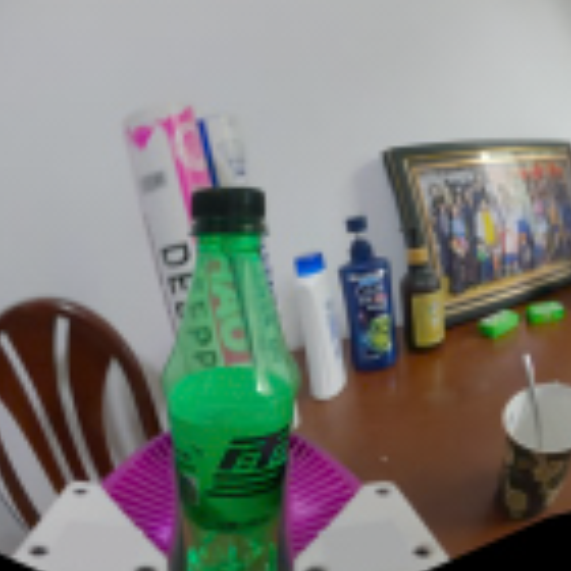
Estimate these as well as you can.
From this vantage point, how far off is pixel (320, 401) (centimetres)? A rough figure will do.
50 cm

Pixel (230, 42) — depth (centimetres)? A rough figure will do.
60 cm

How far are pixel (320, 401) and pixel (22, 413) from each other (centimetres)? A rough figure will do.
58 cm

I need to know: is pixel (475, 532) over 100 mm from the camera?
yes

